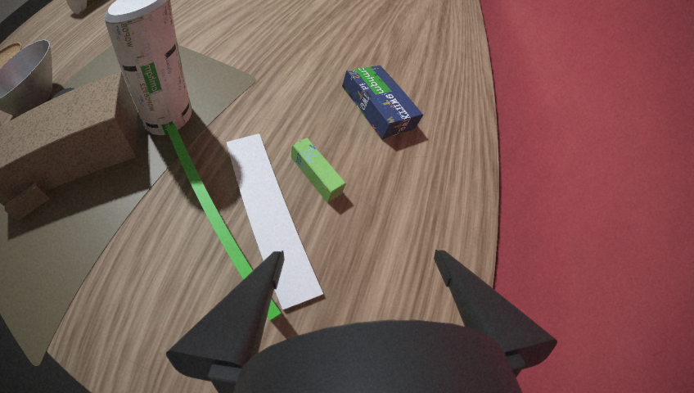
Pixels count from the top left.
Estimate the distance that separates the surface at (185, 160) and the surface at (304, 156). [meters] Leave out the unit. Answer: 0.10
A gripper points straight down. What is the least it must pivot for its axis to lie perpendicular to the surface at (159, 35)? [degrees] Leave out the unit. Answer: 90
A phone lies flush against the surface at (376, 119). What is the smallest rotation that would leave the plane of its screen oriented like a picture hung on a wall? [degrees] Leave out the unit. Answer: 0
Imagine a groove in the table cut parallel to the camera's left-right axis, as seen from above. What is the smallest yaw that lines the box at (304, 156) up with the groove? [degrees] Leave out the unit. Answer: 50
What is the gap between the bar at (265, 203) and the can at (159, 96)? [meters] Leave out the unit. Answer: 0.05
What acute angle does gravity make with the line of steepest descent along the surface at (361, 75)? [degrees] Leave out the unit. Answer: 90
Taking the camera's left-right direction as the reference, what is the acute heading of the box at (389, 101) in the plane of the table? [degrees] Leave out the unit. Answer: 60
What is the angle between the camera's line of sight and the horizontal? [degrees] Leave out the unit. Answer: 59
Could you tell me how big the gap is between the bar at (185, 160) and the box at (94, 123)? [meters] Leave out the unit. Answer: 0.04
